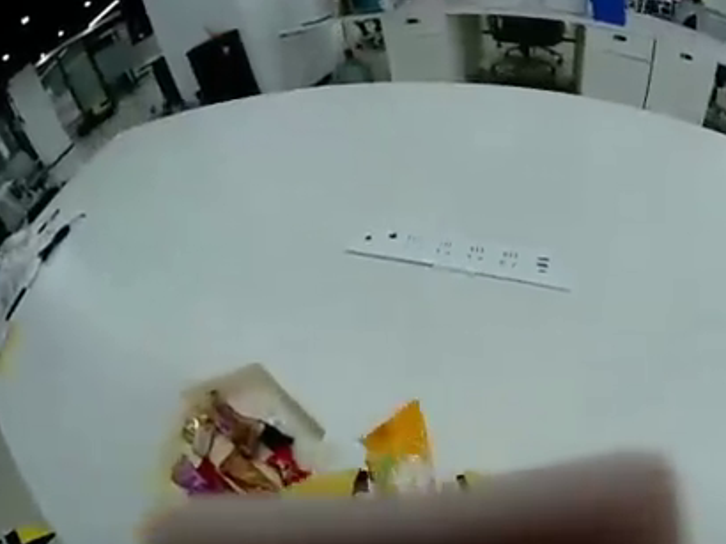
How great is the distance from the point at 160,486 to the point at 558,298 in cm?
50.4

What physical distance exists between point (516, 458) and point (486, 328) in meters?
0.141

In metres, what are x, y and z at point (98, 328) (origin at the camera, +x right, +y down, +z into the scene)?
(-0.474, 0.086, 0.540)

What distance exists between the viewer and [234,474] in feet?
1.015

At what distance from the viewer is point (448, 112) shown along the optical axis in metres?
0.725

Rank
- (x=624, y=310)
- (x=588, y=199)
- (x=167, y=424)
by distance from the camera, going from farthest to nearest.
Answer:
(x=588, y=199), (x=167, y=424), (x=624, y=310)

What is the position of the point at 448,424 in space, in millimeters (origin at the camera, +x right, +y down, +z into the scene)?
(76, 139, 317)

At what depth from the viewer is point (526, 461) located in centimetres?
27.4

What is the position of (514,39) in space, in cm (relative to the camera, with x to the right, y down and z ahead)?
(105.7, -179.3, 228.2)

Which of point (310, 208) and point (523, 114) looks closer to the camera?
point (310, 208)

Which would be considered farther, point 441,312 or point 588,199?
point 588,199

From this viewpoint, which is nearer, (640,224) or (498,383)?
(498,383)

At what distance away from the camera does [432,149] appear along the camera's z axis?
0.632 metres

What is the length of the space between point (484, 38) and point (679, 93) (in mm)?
1622

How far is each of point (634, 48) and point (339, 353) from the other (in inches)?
82.57

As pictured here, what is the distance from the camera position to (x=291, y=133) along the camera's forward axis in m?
0.815

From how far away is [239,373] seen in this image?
371 millimetres

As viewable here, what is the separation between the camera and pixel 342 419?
1.138ft

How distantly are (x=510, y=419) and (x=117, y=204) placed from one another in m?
1.030

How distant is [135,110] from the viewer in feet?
14.123

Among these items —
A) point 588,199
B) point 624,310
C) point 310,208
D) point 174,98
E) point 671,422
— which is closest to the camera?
point 671,422

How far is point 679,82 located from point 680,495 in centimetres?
214.1

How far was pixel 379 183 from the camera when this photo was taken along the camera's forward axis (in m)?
0.594
